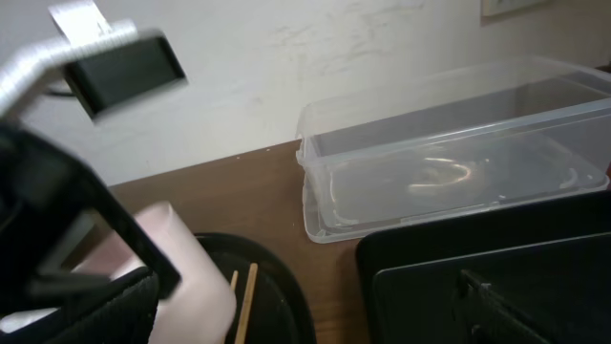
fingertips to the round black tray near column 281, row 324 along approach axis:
0.119 m.
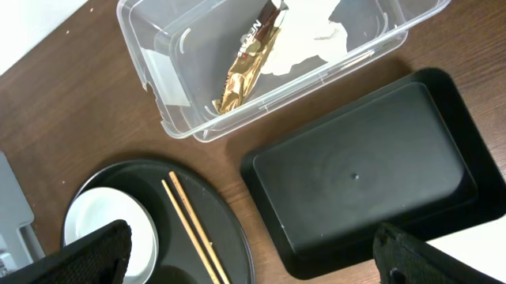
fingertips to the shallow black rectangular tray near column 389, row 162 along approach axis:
0.222 m.
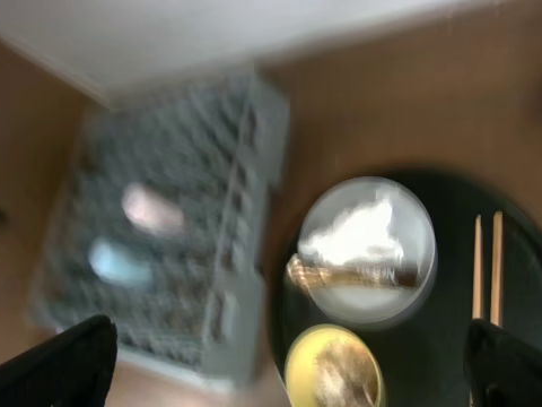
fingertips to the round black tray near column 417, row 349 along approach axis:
0.248 m.
